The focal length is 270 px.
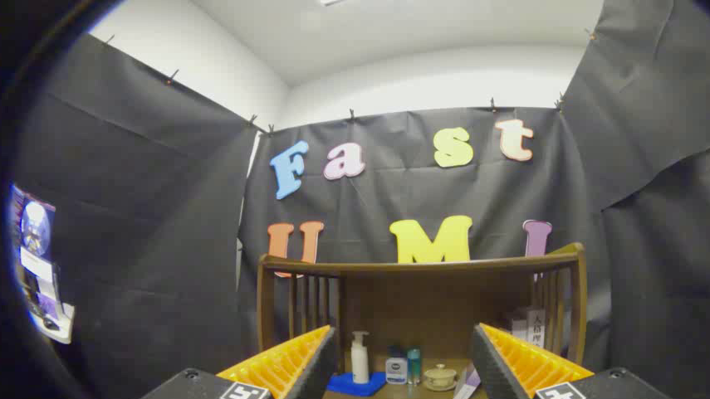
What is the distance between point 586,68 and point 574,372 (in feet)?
4.644

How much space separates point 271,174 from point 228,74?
1470 millimetres

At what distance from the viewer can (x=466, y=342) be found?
1.791 feet

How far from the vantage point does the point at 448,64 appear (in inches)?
73.28

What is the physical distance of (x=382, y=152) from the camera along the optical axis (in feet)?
4.195

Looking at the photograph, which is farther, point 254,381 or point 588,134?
point 588,134

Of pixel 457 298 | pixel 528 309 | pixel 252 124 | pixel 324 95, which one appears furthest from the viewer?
pixel 324 95

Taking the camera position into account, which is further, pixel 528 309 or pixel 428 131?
pixel 428 131

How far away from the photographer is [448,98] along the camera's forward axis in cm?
167.4

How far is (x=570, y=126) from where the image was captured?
98.0cm

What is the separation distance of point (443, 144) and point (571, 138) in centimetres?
67.0

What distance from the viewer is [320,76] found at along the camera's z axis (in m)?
2.552

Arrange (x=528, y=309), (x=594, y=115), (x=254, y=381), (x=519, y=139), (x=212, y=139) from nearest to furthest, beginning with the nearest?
(x=254, y=381) < (x=528, y=309) < (x=594, y=115) < (x=519, y=139) < (x=212, y=139)

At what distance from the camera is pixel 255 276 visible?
1.173 metres

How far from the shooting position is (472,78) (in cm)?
167.8

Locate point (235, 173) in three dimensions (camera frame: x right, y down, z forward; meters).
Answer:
(-0.654, -0.170, 1.337)

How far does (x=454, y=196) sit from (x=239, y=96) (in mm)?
2104

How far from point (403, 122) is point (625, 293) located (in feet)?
4.446

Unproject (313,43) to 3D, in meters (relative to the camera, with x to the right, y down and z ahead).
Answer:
(-0.501, -1.754, 2.158)

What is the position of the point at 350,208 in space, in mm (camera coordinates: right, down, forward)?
(-19, 46, 1187)

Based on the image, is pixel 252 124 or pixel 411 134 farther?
pixel 252 124

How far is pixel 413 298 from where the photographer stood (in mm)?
650

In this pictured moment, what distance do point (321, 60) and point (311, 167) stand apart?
1738 millimetres
